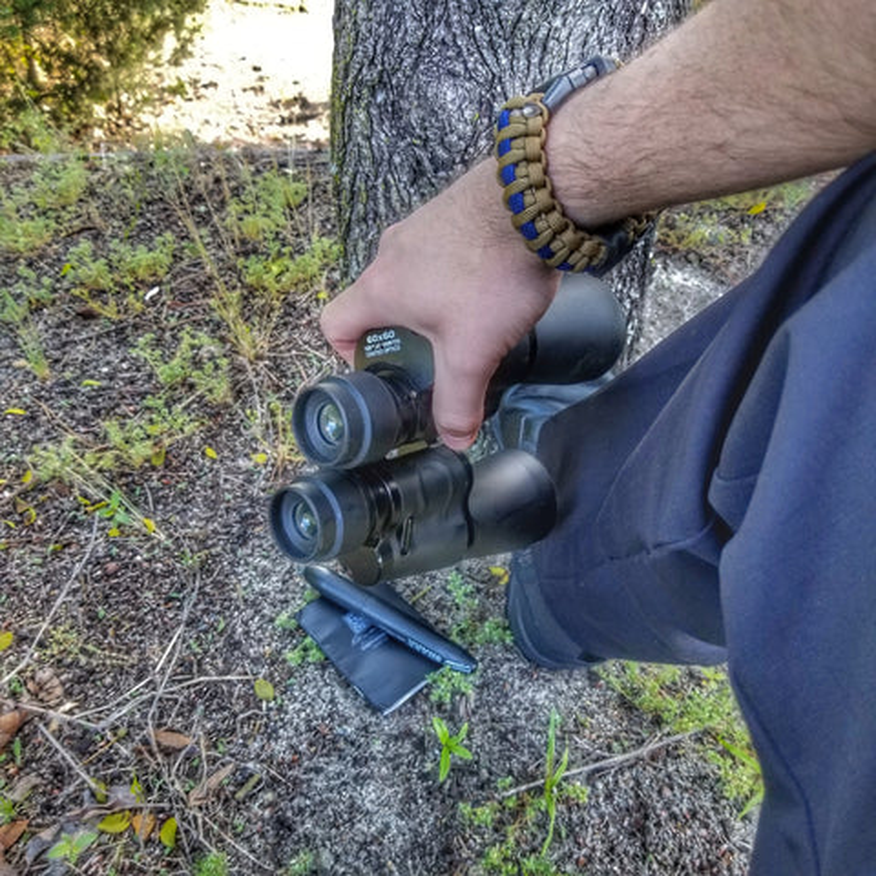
As seen in the photo, which lies farther from the camera: the binoculars or the paracord bracelet at 539,187?
Answer: I think the binoculars.
Longest side of the binoculars — how long?
Answer: Probably 0.207 m.
please estimate depth for the twig at 608,761
Answer: Close to 0.616 m.
Give an estimate of the distance between the paracord bracelet at 539,187 and the binoculars at 424,479.
Answer: Around 0.160 m, point to point.
